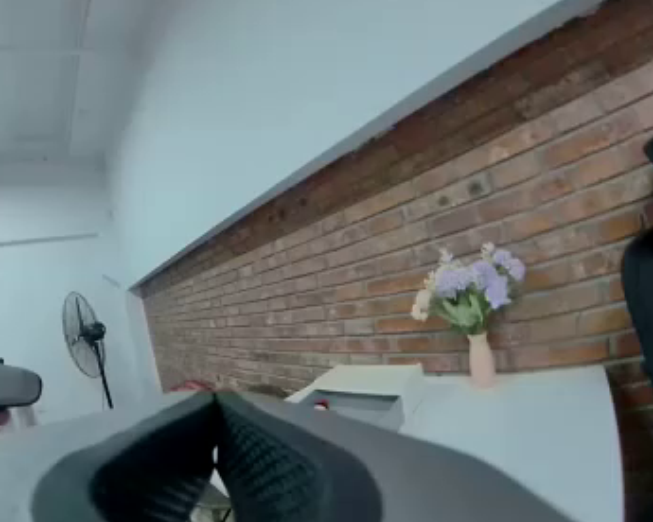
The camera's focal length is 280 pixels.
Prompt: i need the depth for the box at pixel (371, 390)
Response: Around 26.2 inches

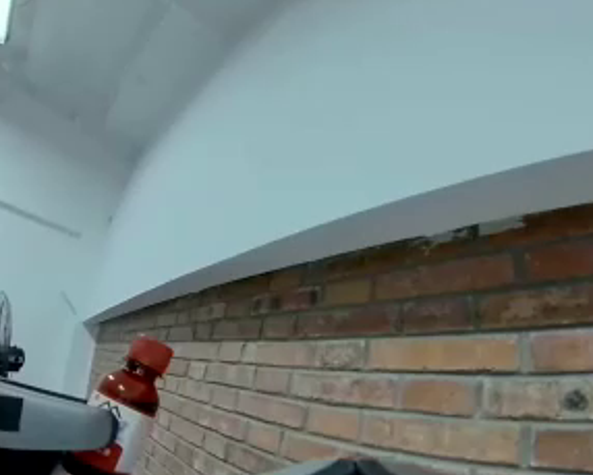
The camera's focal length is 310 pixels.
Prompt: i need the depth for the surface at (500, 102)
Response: Around 12.4 inches

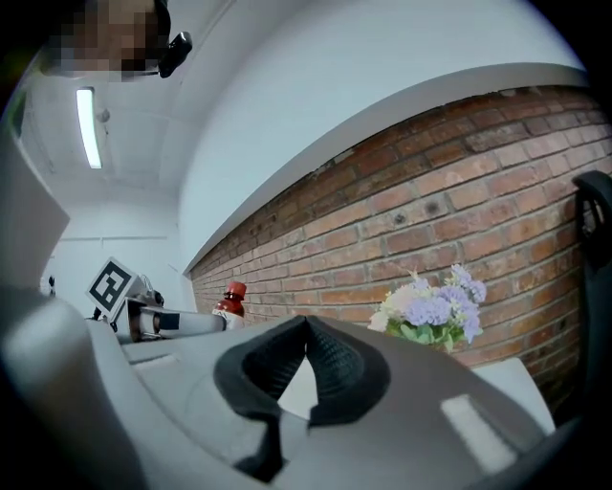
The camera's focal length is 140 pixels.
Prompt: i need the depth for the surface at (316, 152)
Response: Around 13.9 inches

